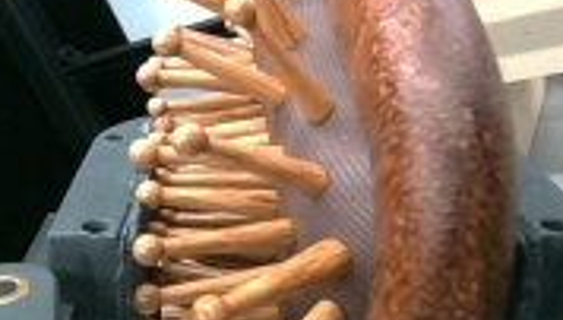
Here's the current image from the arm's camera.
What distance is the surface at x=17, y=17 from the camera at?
Approximately 135.2 cm.
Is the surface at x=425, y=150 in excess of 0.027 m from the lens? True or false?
True
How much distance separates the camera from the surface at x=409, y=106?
It's 6.7 cm away.
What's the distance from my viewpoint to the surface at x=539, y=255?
Somewhere near 8.0 cm.
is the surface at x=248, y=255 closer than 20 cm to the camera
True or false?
True
